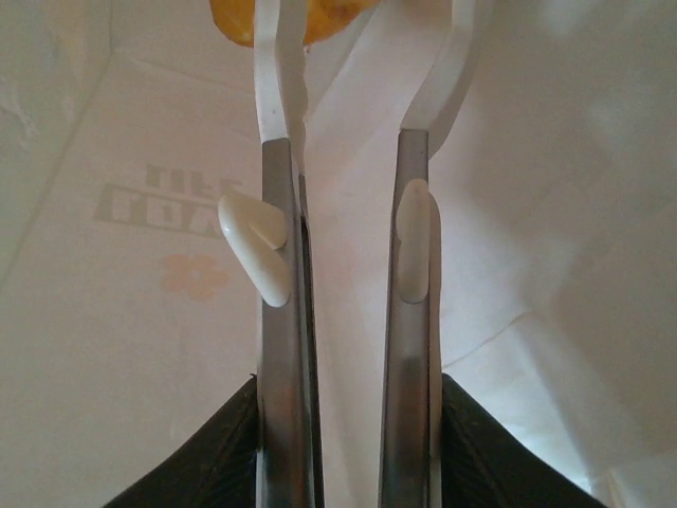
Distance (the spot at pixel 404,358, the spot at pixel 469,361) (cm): 10.9
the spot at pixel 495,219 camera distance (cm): 15.9
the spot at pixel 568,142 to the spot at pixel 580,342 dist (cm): 6.6
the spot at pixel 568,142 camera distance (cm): 13.3
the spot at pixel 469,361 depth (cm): 17.6
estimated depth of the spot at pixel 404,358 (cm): 7.9
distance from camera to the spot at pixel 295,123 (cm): 10.1
